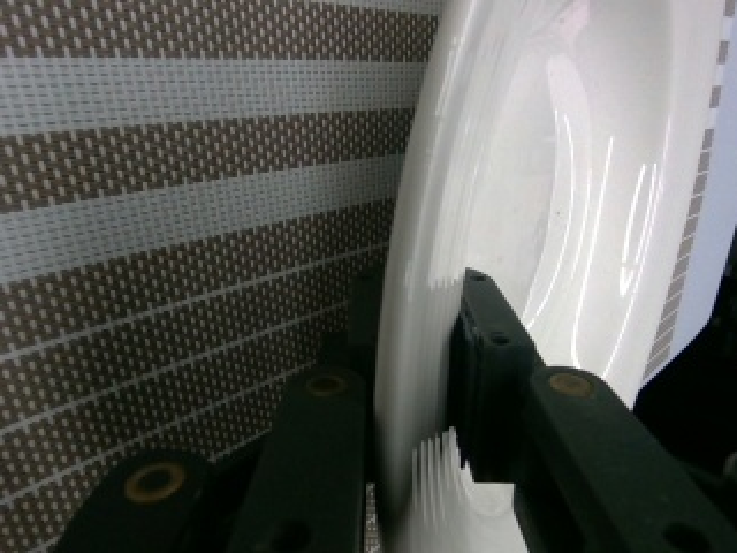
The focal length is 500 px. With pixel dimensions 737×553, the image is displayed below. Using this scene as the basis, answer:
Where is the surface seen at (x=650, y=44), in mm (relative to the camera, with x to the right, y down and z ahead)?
(86, -71, 151)

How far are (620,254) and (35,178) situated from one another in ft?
0.600

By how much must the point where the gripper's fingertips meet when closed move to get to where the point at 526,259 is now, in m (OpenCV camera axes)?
(0.045, -0.012, 0.061)

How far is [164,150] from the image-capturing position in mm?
94

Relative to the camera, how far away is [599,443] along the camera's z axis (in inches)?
2.34

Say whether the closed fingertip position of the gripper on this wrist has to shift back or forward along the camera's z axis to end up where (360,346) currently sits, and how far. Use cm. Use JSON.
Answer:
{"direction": "back", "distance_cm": 3.3}

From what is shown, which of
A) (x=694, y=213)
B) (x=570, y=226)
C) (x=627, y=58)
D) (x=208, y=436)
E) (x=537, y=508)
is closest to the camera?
(x=537, y=508)

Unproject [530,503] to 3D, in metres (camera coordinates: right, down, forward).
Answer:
(0.023, 0.032, 0.071)

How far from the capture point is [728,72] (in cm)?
28.5

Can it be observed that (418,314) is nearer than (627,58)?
Yes

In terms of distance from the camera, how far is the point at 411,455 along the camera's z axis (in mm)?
76

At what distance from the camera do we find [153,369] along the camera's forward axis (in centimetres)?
10.1

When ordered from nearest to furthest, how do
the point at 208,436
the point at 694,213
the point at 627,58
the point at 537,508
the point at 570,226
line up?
the point at 537,508 → the point at 208,436 → the point at 627,58 → the point at 570,226 → the point at 694,213

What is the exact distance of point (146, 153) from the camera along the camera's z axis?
92mm

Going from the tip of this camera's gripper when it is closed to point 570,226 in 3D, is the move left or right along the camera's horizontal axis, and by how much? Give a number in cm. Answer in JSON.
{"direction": "right", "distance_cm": 6.3}

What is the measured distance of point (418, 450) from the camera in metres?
0.077

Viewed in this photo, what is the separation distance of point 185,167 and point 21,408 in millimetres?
52

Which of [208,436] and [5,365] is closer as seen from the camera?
[5,365]

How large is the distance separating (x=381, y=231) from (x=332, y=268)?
0.018m

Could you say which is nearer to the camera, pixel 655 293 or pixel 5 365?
pixel 5 365

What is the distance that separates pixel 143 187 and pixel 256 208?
0.078 feet

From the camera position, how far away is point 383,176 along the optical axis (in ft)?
0.434

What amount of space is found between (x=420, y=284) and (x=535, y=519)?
0.037 meters

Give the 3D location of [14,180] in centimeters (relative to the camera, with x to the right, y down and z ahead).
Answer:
(-5.6, -1.5, 7.9)

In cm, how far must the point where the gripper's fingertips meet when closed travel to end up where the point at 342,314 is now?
2.1

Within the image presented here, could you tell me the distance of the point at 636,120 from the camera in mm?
170
